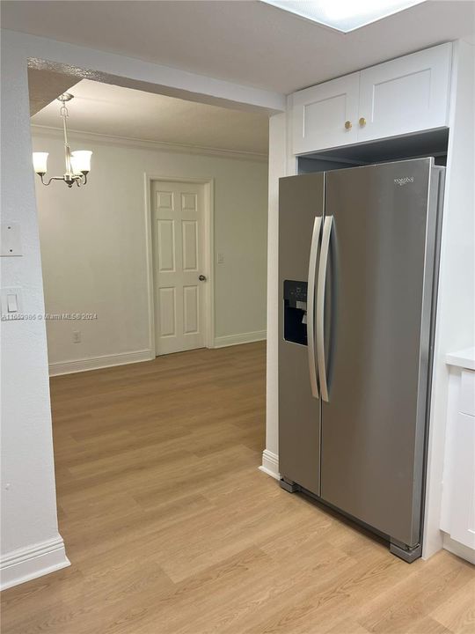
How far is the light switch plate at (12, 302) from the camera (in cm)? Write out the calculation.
Edge pixels: (11, 287), (11, 320)
Real size ≈ 12.9 cm
Size in the image = 320 - 287 = 33 px
Focal length ≈ 490 px
Depth = focal length × real size / size in the image = 490 × 12.9 / 33 = 191.5 cm
